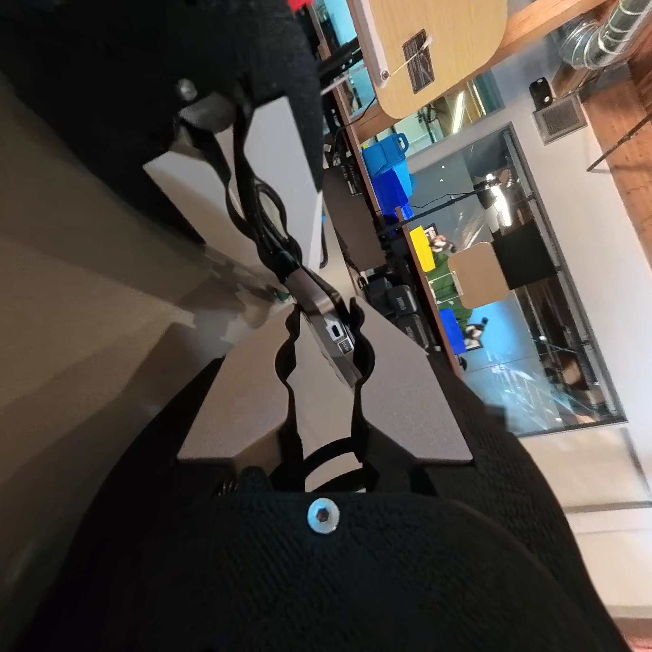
Can you tell how far the spot at column 97, row 356 is from the camera? Around 9.6 cm.
Give me the depth of the spot at column 623, row 466. Maybe 315.4 cm.
How far from the spot at column 486, row 182 is the spot at column 97, row 356? I'd say 184.0 cm.
What's the camera's distance to the spot at column 406, row 420? I'd say 7.2 cm.
